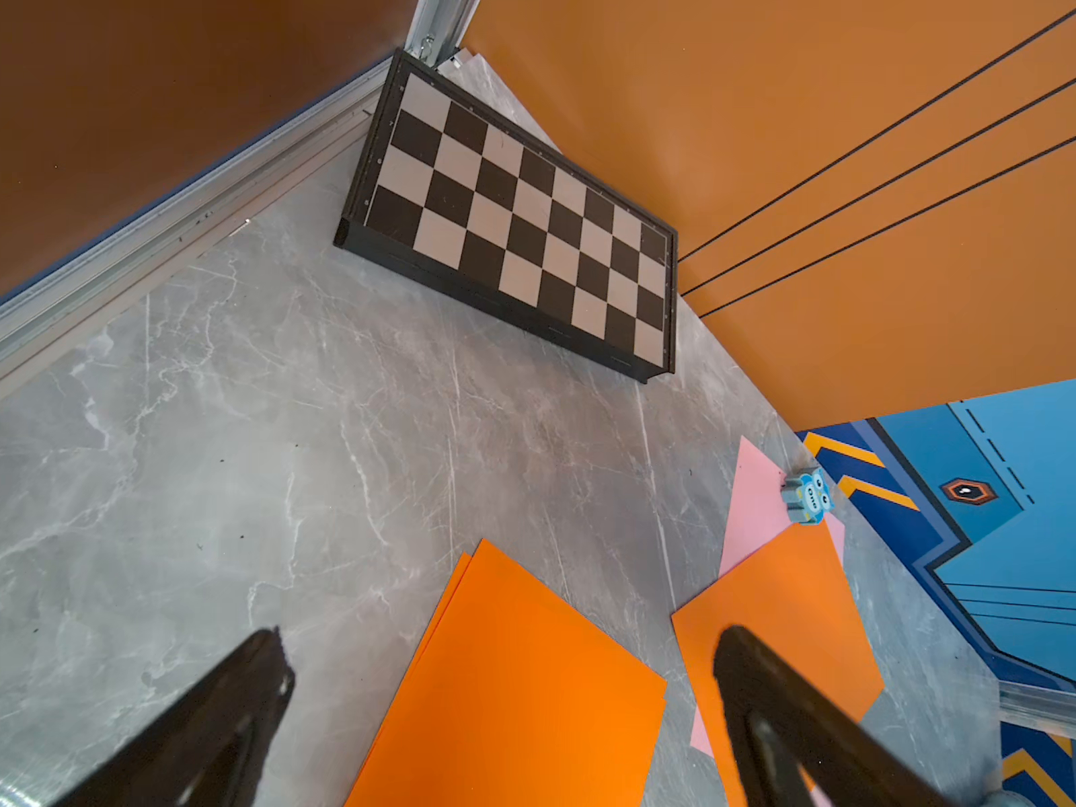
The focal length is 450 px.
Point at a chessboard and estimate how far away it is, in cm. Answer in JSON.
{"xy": [471, 208], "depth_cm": 35.6}
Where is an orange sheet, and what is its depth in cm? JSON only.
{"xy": [524, 715], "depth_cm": 32.4}
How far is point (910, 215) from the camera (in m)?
0.378
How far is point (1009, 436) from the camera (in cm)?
45.9
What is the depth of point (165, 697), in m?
0.236
